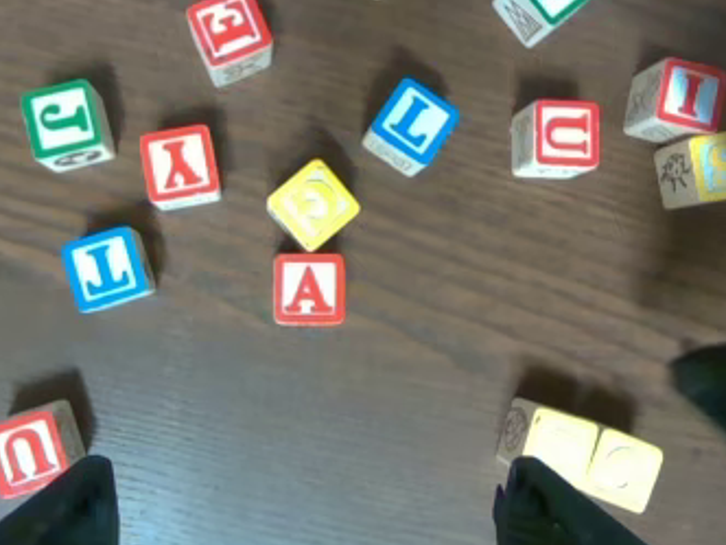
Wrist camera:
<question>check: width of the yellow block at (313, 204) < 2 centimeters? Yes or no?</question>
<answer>No</answer>
